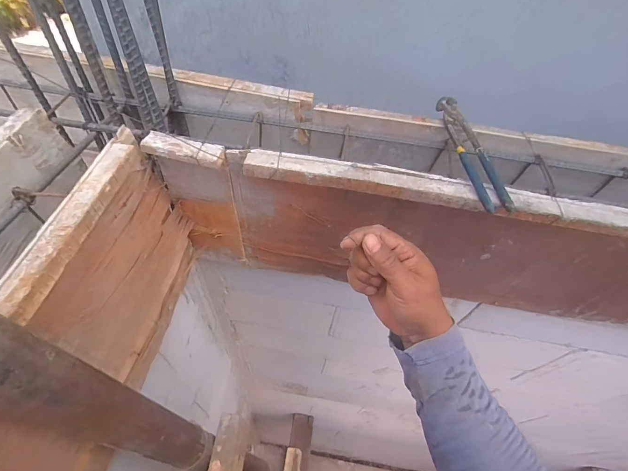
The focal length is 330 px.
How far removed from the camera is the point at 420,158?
57.3cm

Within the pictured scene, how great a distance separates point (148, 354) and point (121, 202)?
0.844 ft

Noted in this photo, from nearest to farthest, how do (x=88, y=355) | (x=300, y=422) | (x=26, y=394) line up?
(x=26, y=394) → (x=88, y=355) → (x=300, y=422)

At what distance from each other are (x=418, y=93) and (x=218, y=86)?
2.965ft

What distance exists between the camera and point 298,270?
27.69 inches

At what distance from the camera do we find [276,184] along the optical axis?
1.663ft

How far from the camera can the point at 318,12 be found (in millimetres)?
1057

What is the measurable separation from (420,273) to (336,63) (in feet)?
3.43

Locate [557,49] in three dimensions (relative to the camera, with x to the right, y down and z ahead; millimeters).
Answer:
(919, -703, 1245)

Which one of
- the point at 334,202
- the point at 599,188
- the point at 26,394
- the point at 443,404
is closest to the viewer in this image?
the point at 26,394

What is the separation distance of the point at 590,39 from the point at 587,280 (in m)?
1.10

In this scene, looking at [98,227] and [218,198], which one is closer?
[98,227]

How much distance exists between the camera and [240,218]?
0.58 metres

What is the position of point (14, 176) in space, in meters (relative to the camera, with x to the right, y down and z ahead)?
(-0.384, -0.076, 0.414)

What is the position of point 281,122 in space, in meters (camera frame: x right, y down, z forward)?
(-0.054, -0.187, 0.539)

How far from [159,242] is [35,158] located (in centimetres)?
19.1

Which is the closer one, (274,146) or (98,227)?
(98,227)

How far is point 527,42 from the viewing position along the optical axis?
1.21m

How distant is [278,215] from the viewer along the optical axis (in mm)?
557

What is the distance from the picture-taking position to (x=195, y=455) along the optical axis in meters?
0.47

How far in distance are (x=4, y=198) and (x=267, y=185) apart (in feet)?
1.09

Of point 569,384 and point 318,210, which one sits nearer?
point 318,210

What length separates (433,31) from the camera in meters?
1.06
